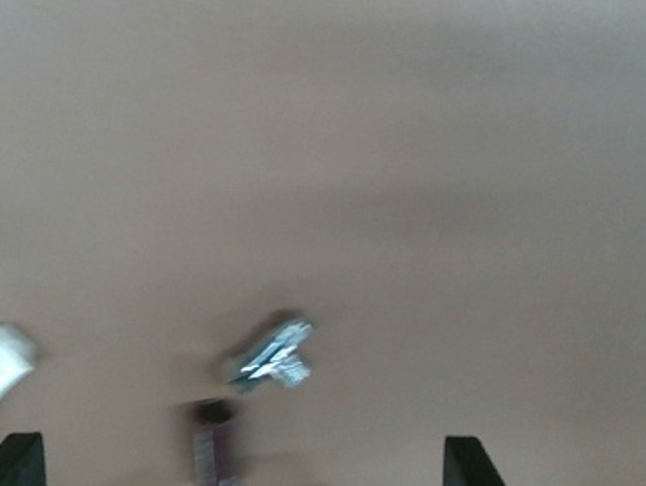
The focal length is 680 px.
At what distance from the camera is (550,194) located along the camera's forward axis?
0.450m

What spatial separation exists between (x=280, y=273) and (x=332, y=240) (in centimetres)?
3.9

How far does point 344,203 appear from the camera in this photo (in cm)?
42.4

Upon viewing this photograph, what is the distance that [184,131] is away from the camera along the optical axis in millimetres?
389

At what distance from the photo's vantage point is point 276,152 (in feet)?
1.326

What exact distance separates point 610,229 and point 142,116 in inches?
12.48

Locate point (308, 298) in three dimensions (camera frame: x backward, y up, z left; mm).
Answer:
(-441, -35, 10)

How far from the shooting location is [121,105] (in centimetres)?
37.7

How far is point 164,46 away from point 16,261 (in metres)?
0.156

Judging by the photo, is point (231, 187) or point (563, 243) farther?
point (563, 243)

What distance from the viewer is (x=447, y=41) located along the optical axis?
0.401m

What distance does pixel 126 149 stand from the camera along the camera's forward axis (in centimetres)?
38.6

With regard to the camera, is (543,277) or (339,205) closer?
(339,205)

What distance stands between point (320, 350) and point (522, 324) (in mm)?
144

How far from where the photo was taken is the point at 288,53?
0.385 m

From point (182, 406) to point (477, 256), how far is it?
220mm

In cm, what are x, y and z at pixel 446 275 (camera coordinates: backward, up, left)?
(-45.5, -2.1, -8.1)

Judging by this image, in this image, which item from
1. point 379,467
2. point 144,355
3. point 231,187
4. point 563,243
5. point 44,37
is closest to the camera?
point 44,37

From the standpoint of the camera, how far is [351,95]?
401mm

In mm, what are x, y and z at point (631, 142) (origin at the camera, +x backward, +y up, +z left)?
(-448, 66, -200)

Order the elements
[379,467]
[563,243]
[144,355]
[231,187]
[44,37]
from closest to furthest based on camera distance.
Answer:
[44,37] < [231,187] < [144,355] < [563,243] < [379,467]

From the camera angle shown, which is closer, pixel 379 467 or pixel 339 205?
pixel 339 205

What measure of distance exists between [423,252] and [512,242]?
2.43 inches
